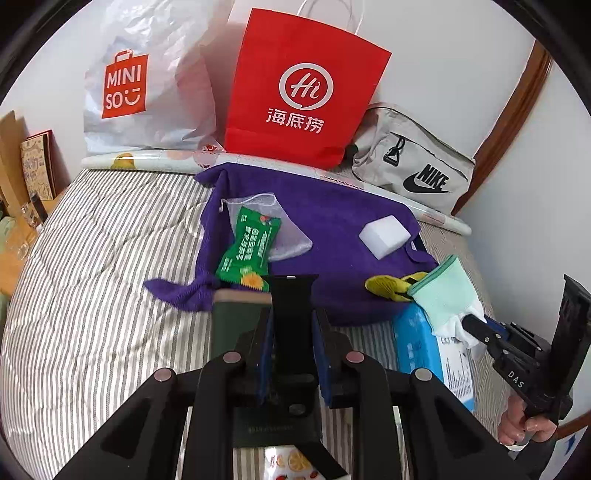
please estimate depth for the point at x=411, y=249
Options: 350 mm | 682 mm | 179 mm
350 mm

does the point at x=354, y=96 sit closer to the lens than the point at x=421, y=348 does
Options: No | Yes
No

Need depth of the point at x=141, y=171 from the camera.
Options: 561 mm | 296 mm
296 mm

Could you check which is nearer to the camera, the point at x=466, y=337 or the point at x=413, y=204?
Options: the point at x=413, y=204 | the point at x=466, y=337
the point at x=466, y=337

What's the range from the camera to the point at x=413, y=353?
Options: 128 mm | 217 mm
217 mm

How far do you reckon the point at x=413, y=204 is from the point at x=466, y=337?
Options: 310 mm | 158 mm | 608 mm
310 mm

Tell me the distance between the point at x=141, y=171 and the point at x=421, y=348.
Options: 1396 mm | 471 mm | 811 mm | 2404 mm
471 mm

